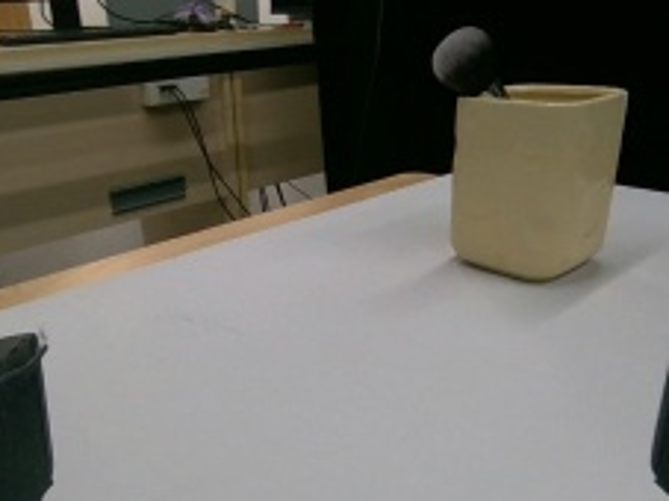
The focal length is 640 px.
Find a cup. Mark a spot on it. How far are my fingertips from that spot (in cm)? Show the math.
Where the fingertips would meet: pixel (335, 360), depth ≈ 11.4 cm
Cup: pixel (537, 134), depth ≈ 36.2 cm
Forward = object depth − fingertip depth = 36.2 − 11.4 = 24.8 cm
Right of the fingertips ≈ 13.6 cm
Down from the fingertips ≈ -11.2 cm
Total distance = √(forward² + right² + down²) = √(24.8² + 13.6² + (-11.2)²) = 30.4 cm
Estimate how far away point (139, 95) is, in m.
1.484
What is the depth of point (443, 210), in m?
0.555
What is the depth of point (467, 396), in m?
0.292
